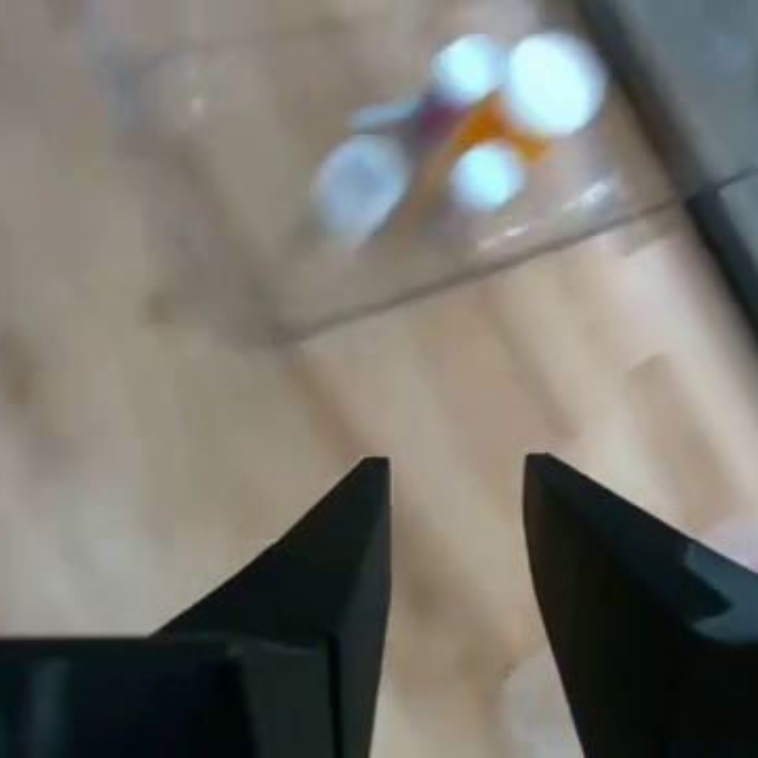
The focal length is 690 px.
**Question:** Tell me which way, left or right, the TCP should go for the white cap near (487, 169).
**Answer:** Right.

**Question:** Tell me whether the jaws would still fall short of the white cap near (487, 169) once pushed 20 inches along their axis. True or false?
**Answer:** False.

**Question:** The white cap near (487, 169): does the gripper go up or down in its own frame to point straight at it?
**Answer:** Up.

